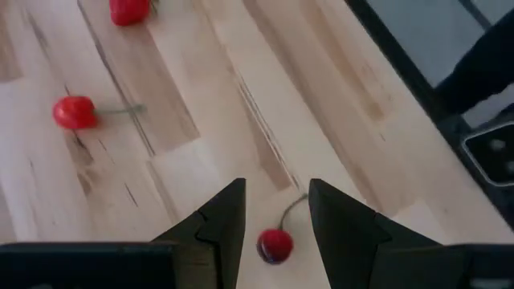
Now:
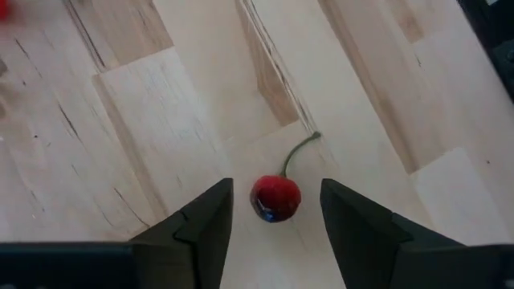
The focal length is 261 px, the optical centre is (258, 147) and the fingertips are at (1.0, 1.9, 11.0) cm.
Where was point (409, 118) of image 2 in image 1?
[377, 179]
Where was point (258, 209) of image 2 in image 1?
[262, 255]
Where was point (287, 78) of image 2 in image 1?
[281, 156]
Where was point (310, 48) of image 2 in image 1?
[298, 133]
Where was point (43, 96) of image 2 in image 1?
[115, 177]
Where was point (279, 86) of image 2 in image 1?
[275, 161]
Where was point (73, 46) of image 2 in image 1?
[134, 141]
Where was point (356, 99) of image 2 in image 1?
[335, 169]
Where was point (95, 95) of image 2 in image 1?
[148, 175]
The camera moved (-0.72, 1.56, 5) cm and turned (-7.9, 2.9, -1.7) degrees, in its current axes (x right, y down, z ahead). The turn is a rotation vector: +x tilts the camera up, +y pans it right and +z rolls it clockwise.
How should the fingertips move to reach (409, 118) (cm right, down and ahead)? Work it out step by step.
Same point in image 1: (377, 179)
Lens distortion: small
Corrected for the turn = (377, 179) rotated by (7.9, -2.9, 1.7) degrees = (360, 146)
Shift in x = 360 - 409 = -49 px
Pixels from centre = 360 - 258 = 102 px
Depth = (focal length * move right - pixels from centre * move ahead) / shift = (261 * (-0.72) - 102 * 5) / (-49) = (-187.92 - 510) / (-49) = -697.92 / (-49) = 14.2 cm
Right of the camera = (x - centre x) * depth / focal length = (409 - 258) * 14.2 / 261 = 8.2 cm
Down from the camera = (y - centre y) * depth / focal length = (118 - 147) * 14.2 / 261 = -1.6 cm
From the fingertips = (right, down, depth) - fingertips = (8.2, -1.6, 14.2) - (1.0, 1.9, 11.0) = (7.2, -3.5, 3.2) cm
Between the fingers? no
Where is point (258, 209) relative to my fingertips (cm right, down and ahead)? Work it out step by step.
Same point in image 1: (262, 255)
Lens distortion: small
Corrected for the turn = (262, 255) rotated by (7.9, -2.9, 1.7) degrees = (246, 215)
Shift in x = 246 - 258 = -12 px
Pixels from centre = 246 - 258 = -12 px
Depth = (focal length * move right - pixels from centre * move ahead) / shift = (261 * (-0.72) - (-12) * 5) / (-12) = (-187.92 - (-60)) / (-12) = -127.92 / (-12) = 10.7 cm
Right of the camera = (x - centre x) * depth / focal length = (258 - 258) * 10.7 / 261 = 0.0 cm
Down from the camera = (y - centre y) * depth / focal length = (209 - 147) * 10.7 / 261 = 2.5 cm
From the fingertips = (right, down, depth) - fingertips = (0.0, 2.5, 10.7) - (1.0, 1.9, 11.0) = (-1.0, 0.6, -0.3) cm
Between the fingers? yes
